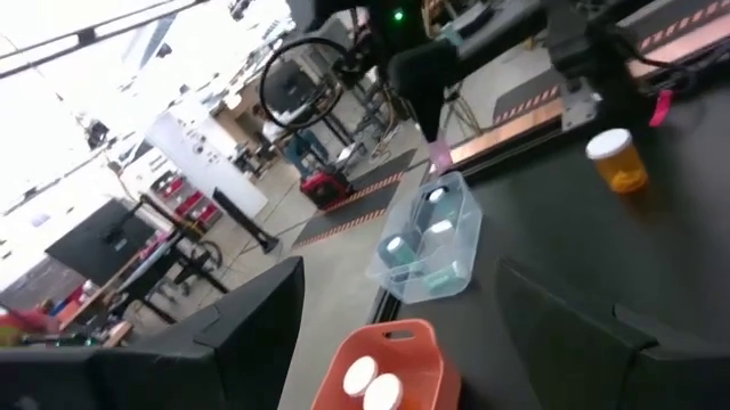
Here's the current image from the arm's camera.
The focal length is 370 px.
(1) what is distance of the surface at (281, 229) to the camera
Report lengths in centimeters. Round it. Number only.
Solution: 469
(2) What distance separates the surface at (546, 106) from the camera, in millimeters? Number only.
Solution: 733
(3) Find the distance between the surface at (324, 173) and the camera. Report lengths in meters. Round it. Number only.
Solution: 3.86
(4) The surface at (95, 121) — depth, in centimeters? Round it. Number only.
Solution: 417
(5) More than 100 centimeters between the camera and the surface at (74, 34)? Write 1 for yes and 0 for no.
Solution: 1
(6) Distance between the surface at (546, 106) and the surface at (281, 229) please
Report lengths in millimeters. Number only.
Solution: 4246
